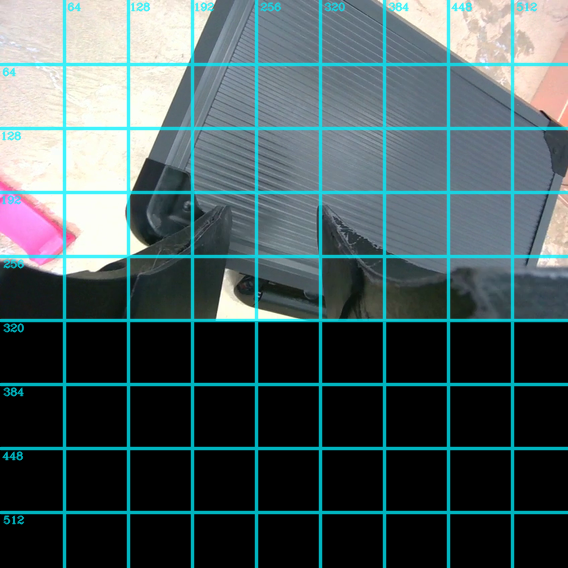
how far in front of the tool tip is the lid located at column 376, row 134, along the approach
6.7 cm
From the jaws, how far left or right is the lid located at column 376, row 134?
right: 6.9 cm
